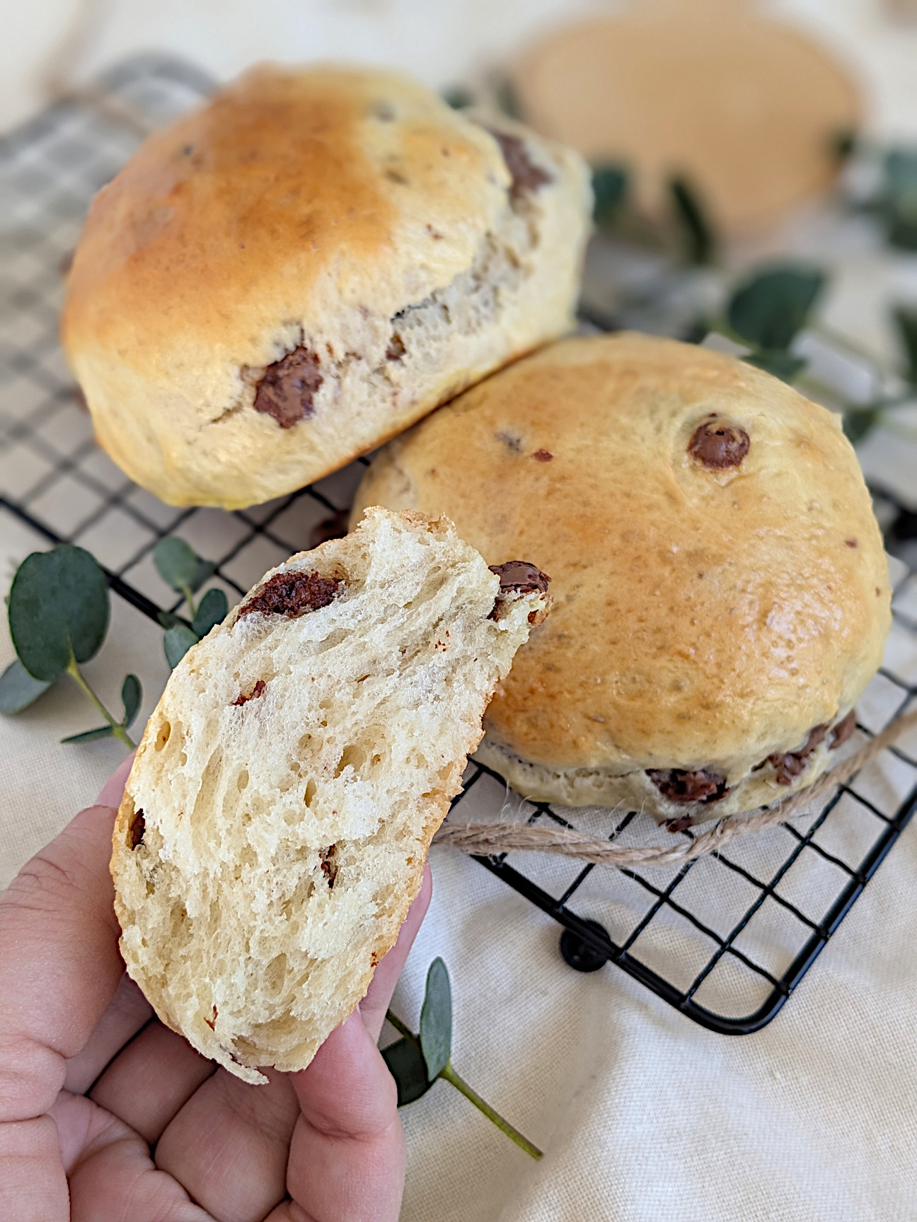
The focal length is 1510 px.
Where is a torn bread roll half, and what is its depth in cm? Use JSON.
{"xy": [307, 783], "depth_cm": 23.8}
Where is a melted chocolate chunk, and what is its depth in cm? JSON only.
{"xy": [293, 594], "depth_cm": 24.1}
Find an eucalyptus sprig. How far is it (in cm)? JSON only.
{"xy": [436, 1055], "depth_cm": 27.2}
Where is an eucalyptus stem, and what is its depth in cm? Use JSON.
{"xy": [470, 1092], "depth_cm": 27.6}
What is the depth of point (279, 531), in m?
0.33
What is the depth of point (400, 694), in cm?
24.0
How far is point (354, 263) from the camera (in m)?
0.28
